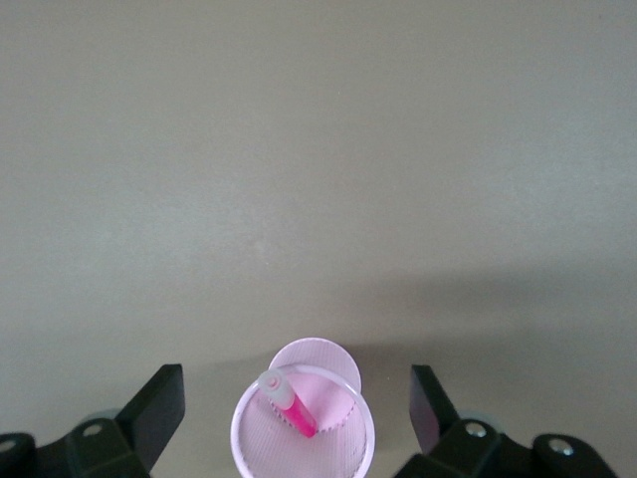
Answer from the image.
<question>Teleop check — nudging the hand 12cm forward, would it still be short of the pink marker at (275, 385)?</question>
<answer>no</answer>
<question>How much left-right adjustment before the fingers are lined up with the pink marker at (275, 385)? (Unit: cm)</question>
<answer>1.7cm to the left</answer>
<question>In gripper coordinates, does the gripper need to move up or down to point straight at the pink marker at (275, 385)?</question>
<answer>down</answer>
